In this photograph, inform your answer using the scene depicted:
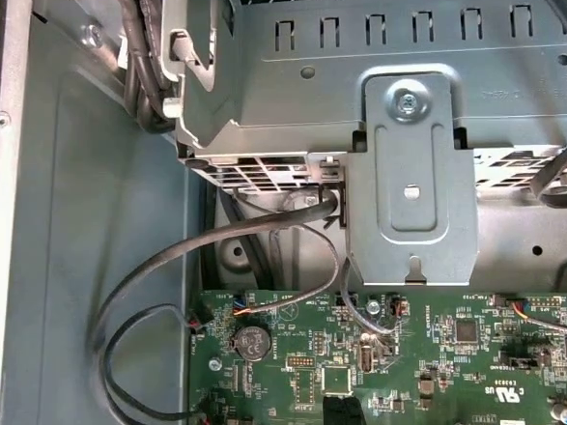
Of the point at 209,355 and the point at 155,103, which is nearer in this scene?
the point at 155,103

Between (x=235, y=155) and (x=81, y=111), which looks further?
(x=235, y=155)

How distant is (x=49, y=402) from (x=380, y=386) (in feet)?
0.55

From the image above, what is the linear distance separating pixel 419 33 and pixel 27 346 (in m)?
0.18

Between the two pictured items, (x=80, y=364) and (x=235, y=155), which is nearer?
(x=80, y=364)

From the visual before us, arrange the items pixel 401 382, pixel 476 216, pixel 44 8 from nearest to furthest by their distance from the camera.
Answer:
1. pixel 44 8
2. pixel 476 216
3. pixel 401 382

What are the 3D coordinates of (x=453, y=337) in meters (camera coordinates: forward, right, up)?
(0.217, 0.097, -0.072)

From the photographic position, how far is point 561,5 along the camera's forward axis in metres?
0.11

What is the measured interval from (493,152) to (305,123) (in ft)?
0.25

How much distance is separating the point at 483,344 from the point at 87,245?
209 mm

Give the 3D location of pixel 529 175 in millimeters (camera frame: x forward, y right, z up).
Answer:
(199, 129, 19)

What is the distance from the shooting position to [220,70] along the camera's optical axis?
136mm

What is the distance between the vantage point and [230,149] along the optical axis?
162 millimetres

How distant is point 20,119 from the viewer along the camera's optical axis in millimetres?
102

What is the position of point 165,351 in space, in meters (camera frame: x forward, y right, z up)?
(0.205, -0.064, -0.075)

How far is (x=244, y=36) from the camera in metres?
0.16

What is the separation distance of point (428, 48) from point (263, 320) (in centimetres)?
16.7

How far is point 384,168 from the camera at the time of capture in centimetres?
15.1

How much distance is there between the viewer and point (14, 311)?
106mm

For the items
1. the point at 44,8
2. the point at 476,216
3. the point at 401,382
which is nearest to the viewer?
the point at 44,8

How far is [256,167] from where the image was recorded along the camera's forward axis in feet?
0.61

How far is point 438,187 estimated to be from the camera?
5.81 inches
